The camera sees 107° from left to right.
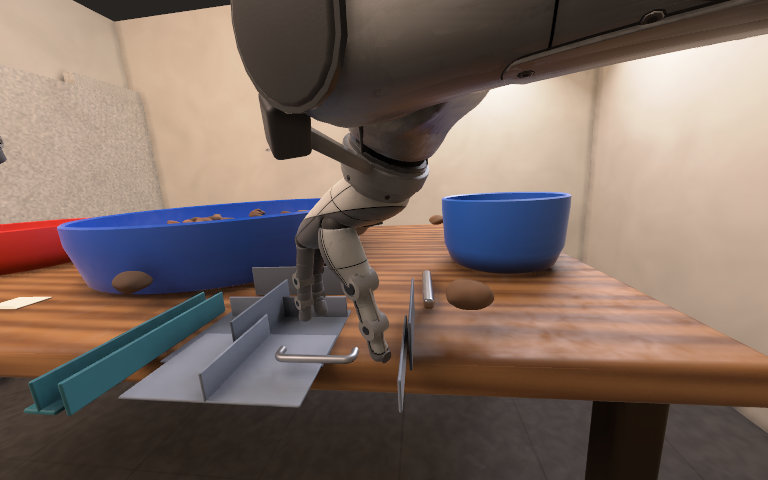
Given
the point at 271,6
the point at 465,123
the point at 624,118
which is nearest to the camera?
the point at 271,6

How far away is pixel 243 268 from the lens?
569 millimetres

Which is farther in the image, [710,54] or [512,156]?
[512,156]

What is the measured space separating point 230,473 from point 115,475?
0.395 metres

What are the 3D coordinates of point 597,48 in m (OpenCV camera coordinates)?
(0.049, -0.044, 0.066)

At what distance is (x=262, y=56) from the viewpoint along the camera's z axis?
9.6 centimetres

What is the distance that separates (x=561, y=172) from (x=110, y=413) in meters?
2.810

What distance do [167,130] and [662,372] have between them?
2998 millimetres

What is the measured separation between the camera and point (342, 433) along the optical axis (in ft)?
3.542

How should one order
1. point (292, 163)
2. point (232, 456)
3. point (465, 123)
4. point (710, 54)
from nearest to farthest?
1. point (232, 456)
2. point (710, 54)
3. point (465, 123)
4. point (292, 163)

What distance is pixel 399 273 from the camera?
623mm

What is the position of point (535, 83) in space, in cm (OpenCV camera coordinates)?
(100.6, -103.9, 191.0)

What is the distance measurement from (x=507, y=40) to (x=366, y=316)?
0.648 feet

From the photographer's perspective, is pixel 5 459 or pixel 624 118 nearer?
pixel 5 459

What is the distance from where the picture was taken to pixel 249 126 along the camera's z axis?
219.9 centimetres

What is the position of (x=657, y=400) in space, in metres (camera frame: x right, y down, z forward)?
(0.283, 0.166, 0.298)

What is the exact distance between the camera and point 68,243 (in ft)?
1.825

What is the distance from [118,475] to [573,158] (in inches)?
108.81

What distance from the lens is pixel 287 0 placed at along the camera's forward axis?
0.082 metres

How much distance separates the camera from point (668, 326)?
0.360 meters

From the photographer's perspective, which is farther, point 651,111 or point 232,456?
point 651,111

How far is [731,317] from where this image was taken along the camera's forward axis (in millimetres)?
1093

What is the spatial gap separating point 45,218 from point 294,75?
8.126 feet
